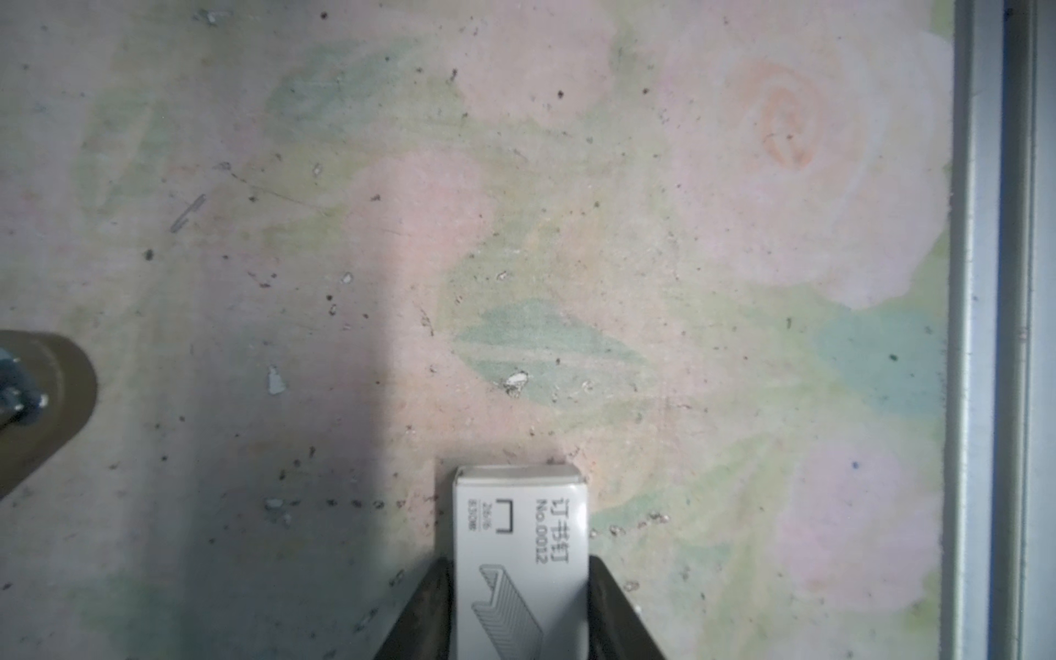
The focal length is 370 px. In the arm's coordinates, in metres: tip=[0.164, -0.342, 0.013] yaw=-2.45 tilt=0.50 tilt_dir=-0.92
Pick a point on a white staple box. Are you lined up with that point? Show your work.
White staple box: at (521, 515)
Spot straight below the gripper: (510, 575)
Error right in the picture: about 0.003 m
Error up in the picture: about 0.019 m
Picture right, in the arm's axes = (cos(yaw), sin(yaw)) = (cos(-2.45), sin(-2.45)) = (-0.770, -0.638)
Picture up, in the arm's axes = (-sin(yaw), cos(yaw)) = (0.638, -0.770)
Move = error right * picture right + error up * picture up = 0.003 * (-0.770, -0.638) + 0.019 * (0.638, -0.770) = (0.010, -0.017) m
New position = tip + move = (0.164, -0.342) + (0.010, -0.017) = (0.174, -0.359) m
Distance to move = sqrt(0.010^2 + (-0.017)^2) = 0.01972 m
Lined up (within 0.02 m)? 0.01972 < 0.02, so yes
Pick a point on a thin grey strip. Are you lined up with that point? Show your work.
Thin grey strip: at (191, 209)
Spot straight below the gripper: (510, 575)
Error right in the picture: about -0.082 m
Error up in the picture: about 0.089 m
Picture right, in the arm's axes = (cos(yaw), sin(yaw)) = (cos(-2.45), sin(-2.45)) = (-0.770, -0.638)
Picture up, in the arm's axes = (-sin(yaw), cos(yaw)) = (0.638, -0.770)
Move = error right * picture right + error up * picture up = -0.082 * (-0.770, -0.638) + 0.089 * (0.638, -0.770) = (0.120, -0.016) m
New position = tip + move = (0.164, -0.342) + (0.120, -0.016) = (0.284, -0.358) m
Distance to move = sqrt(0.120^2 + (-0.016)^2) = 0.121 m
Lined up (within 0.02 m)? 0.121 >= 0.02, so no
